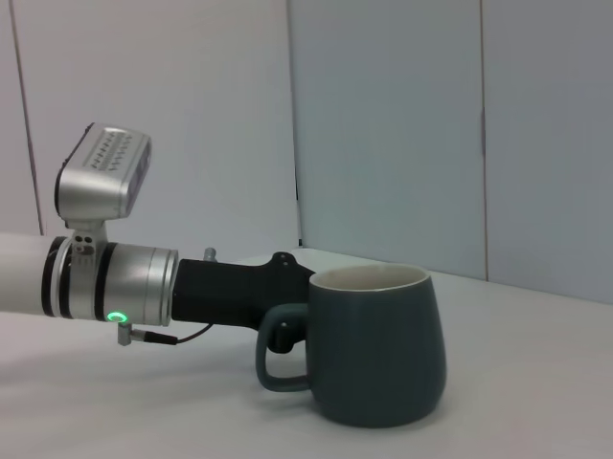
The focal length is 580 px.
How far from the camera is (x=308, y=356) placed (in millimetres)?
388

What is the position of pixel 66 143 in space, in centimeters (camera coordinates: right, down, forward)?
(-31.8, -11.2, 75.5)

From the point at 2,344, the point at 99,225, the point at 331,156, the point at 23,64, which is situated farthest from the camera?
the point at 331,156

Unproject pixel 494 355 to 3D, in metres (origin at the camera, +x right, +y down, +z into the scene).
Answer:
(0.144, 0.099, 0.464)

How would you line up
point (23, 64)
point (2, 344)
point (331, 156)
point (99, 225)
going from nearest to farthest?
point (99, 225)
point (2, 344)
point (23, 64)
point (331, 156)

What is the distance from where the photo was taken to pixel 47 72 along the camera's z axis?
0.733 meters

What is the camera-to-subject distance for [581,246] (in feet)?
1.926

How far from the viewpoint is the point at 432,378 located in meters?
0.369

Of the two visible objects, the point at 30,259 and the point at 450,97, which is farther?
the point at 450,97

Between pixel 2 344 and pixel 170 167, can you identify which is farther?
pixel 170 167

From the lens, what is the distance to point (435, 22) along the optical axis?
703 millimetres

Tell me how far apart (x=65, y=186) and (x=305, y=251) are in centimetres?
62.9

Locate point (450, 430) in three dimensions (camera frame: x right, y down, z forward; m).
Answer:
(0.082, 0.120, 0.350)

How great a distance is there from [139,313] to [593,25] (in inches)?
18.85

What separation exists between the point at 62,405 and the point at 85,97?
1.552ft

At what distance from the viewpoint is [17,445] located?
1.195 ft

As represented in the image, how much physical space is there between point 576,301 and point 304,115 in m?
0.524

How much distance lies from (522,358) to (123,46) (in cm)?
63.8

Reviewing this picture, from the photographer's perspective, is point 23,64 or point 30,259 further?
point 23,64

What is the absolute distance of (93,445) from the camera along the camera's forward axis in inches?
14.10

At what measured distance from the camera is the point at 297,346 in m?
0.511

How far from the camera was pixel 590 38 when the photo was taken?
55.2 centimetres

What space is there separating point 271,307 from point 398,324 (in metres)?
0.099
